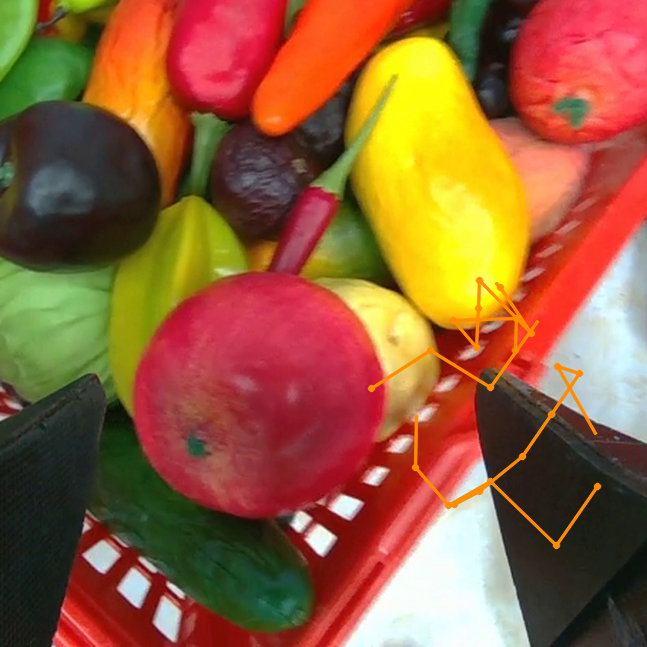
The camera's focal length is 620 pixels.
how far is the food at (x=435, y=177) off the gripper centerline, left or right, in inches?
Right 2.1in.
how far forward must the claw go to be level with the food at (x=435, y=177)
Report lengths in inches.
Approximately 4.0in.
